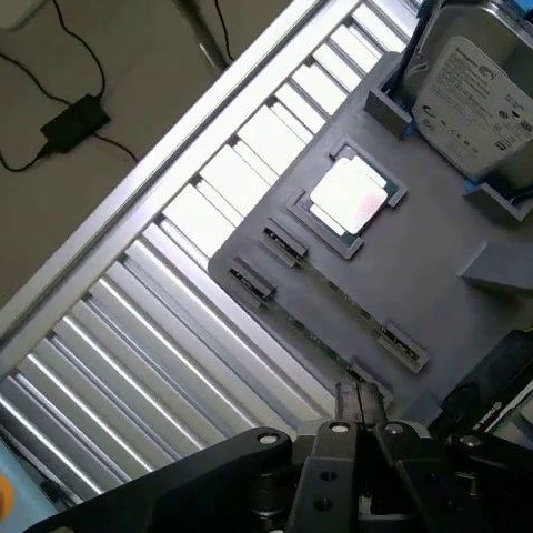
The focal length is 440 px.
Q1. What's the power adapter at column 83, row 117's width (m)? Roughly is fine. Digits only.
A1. 0.09

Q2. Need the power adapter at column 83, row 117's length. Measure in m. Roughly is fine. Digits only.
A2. 0.18

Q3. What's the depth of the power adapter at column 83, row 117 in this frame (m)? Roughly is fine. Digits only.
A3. 1.16

